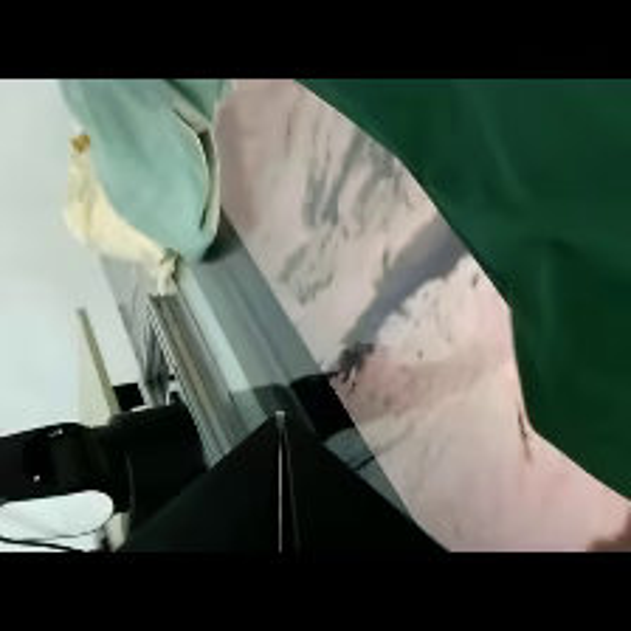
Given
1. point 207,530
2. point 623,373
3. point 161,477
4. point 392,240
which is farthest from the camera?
point 161,477

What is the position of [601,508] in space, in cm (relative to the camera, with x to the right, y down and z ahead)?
(13.4, 6.5, 26.6)

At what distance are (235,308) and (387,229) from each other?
265 millimetres

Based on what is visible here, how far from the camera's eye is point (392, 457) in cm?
40.6

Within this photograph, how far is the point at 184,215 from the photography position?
0.559 m

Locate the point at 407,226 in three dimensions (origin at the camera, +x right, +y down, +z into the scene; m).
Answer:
(0.073, -0.068, 0.354)

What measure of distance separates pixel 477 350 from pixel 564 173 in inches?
3.79

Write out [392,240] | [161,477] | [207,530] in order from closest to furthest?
[207,530] < [392,240] < [161,477]

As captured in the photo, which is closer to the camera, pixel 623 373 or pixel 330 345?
pixel 623 373

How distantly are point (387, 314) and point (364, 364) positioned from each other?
0.047 metres

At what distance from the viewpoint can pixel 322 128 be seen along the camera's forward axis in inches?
16.52

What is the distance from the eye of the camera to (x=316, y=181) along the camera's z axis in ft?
1.439

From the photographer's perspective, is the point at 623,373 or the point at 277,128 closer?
the point at 623,373

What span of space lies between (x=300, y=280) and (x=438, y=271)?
163 millimetres

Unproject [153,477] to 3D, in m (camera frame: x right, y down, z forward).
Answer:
(-0.116, 0.122, 0.620)

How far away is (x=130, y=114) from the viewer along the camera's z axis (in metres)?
0.529

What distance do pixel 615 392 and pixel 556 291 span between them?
0.153ft

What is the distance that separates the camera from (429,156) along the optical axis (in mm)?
319

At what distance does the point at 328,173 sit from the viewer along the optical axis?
42.3 cm

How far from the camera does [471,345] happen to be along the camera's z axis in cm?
32.2

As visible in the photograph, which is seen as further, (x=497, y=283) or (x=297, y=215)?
(x=297, y=215)

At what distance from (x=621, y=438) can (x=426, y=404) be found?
0.405 ft

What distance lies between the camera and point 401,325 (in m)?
0.375
